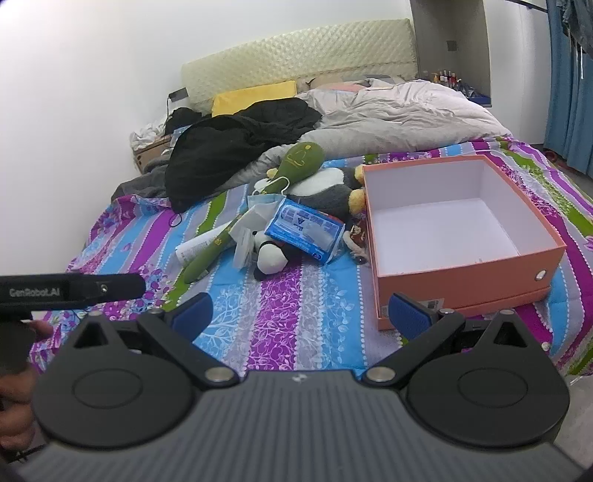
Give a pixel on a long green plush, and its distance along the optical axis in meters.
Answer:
(215,249), 0.589 meters

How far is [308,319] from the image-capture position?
433 millimetres

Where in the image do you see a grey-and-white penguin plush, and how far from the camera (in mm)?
(326, 189), 581 mm

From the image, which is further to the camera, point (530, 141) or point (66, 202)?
point (530, 141)

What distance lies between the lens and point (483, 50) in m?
1.309

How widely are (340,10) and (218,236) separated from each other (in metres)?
1.961

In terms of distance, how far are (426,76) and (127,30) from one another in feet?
8.251

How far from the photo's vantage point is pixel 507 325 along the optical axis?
0.068m

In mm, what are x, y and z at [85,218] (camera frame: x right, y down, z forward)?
(-1305, -66, 1283)

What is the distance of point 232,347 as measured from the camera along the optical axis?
0.412m

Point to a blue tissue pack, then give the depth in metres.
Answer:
(305, 228), 0.554 metres

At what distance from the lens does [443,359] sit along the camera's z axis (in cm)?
5.7

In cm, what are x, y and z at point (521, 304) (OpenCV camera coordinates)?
(35.7, 12.3, 32.9)

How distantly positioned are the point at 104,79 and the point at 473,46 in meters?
2.706

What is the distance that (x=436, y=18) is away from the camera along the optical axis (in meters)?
1.470

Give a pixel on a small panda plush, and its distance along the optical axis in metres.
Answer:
[272,255], 0.514 metres

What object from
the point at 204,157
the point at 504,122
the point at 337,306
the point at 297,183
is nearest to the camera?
the point at 337,306

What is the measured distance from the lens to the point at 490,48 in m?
1.231

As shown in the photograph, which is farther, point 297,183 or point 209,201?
point 209,201

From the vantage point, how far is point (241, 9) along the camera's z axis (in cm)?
155.9

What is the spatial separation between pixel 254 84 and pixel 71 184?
1.451m
